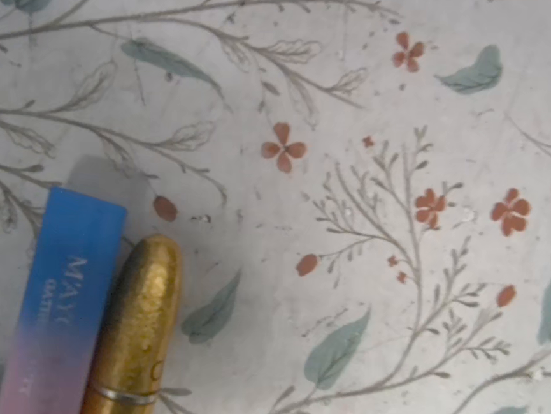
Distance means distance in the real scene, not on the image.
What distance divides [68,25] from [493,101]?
0.146m

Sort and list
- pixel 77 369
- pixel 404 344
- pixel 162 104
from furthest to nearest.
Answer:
pixel 404 344 → pixel 162 104 → pixel 77 369

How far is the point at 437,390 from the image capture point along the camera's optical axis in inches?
6.31

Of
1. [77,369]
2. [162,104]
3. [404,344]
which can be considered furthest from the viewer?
[404,344]

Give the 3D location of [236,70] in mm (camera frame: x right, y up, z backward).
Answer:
(-13, 38, -138)

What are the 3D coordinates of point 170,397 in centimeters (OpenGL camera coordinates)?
(-3.3, -5.5, -12.4)

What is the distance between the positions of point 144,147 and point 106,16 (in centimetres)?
3.5

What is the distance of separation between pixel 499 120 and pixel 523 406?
0.104 m

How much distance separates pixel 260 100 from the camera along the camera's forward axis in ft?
0.459

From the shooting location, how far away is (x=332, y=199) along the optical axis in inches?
5.80

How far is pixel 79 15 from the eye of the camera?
0.399 feet

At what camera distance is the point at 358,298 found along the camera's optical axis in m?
0.149

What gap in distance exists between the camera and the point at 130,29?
12.7 centimetres

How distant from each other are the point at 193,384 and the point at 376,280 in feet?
0.231

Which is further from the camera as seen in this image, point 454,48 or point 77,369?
point 454,48

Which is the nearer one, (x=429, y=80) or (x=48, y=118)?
(x=48, y=118)

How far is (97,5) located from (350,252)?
104 mm

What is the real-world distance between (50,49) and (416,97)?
0.117 meters

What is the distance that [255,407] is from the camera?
0.439 feet

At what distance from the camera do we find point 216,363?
0.130m

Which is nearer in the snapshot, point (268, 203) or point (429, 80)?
point (268, 203)

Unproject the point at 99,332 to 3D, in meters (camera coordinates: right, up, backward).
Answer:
(-0.047, -0.031, -0.106)

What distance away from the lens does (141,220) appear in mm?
124
